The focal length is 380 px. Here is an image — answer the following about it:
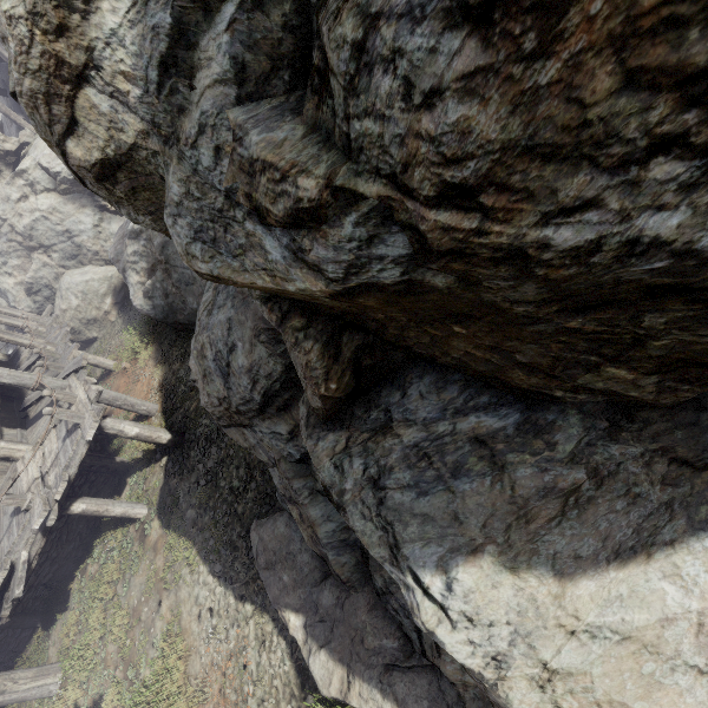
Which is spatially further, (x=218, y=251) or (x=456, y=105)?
(x=218, y=251)

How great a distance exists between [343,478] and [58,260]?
20.7m

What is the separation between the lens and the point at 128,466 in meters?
12.0

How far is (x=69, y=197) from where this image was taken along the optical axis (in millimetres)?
16080

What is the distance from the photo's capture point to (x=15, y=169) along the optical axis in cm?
1553

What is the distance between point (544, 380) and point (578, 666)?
1.74m

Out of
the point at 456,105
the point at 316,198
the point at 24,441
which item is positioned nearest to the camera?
the point at 456,105

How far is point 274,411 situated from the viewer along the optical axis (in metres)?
5.54

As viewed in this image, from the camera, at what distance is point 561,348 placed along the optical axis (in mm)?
1951

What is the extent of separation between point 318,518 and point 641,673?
3.98 meters

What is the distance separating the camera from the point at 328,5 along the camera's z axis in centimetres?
123

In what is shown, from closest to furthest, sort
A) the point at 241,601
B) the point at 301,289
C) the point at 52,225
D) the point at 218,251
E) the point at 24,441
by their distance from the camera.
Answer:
the point at 301,289 < the point at 218,251 < the point at 241,601 < the point at 24,441 < the point at 52,225

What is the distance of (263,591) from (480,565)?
618 cm

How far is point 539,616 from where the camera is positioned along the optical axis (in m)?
2.41

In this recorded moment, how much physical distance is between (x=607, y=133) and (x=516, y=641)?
2864 mm

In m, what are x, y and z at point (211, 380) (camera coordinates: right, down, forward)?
(-2.29, 0.42, 6.01)

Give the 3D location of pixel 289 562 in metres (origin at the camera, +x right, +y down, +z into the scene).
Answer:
(-1.08, 3.48, 6.33)

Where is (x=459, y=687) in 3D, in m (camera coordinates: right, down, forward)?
(0.98, 3.11, 3.57)

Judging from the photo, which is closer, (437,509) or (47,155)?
(437,509)

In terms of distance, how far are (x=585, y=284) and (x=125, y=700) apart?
12.1 metres

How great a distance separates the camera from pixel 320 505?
5556 millimetres

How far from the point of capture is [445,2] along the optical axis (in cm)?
96

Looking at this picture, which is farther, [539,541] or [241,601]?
[241,601]
